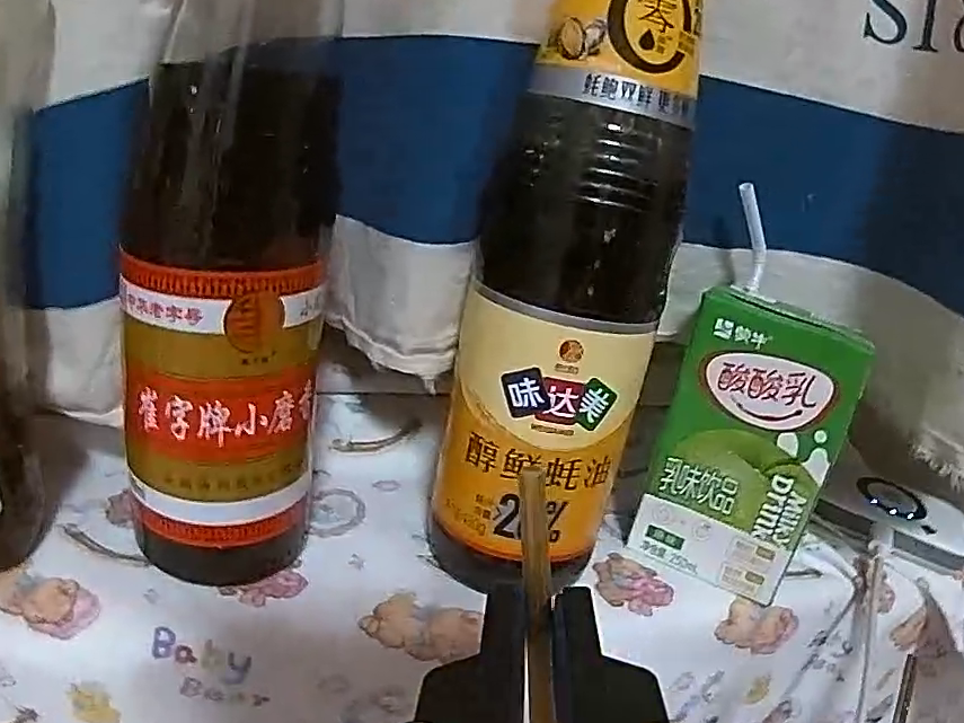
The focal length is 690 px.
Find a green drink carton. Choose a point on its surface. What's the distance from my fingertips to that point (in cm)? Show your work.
Where the fingertips would meet: pixel (526, 606), depth ≈ 13.1 cm
Green drink carton: pixel (772, 382), depth ≈ 23.2 cm
Ahead = object depth - fingertip depth = 23.2 - 13.1 = 10.1 cm
Right of the fingertips ≈ 8.6 cm
Down from the fingertips ≈ -5.0 cm
Total distance = sqrt(ahead^2 + right^2 + down^2) = sqrt(10.1^2 + 8.6^2 + (-5.0)^2) = 14.2 cm
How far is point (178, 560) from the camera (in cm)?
19.4
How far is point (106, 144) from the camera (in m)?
0.159
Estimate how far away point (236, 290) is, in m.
0.164
